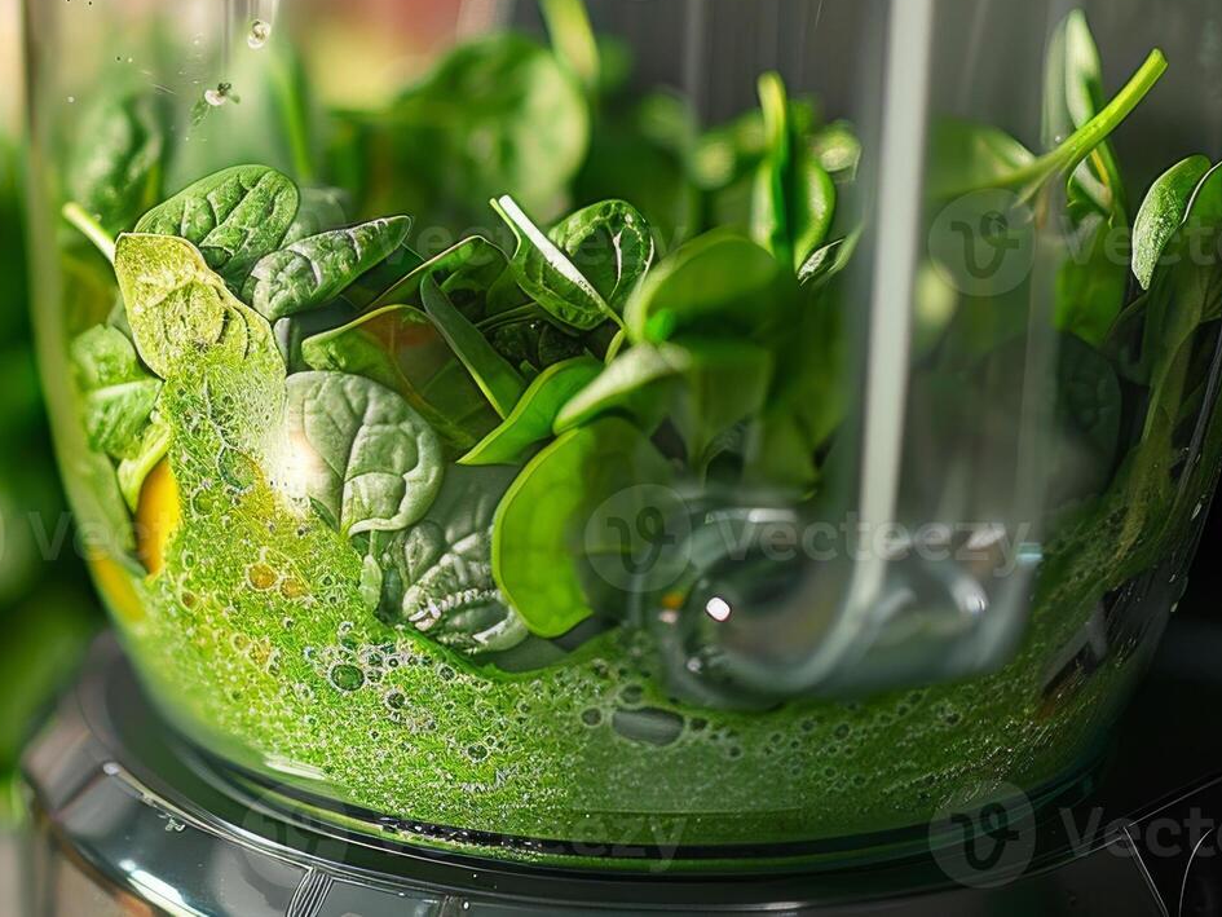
- What's the distance from my viewpoint to the green spinach leaf at pixel (567, 519) in centimetres? Reply in plain English.
- Its depth is about 38.6 cm.
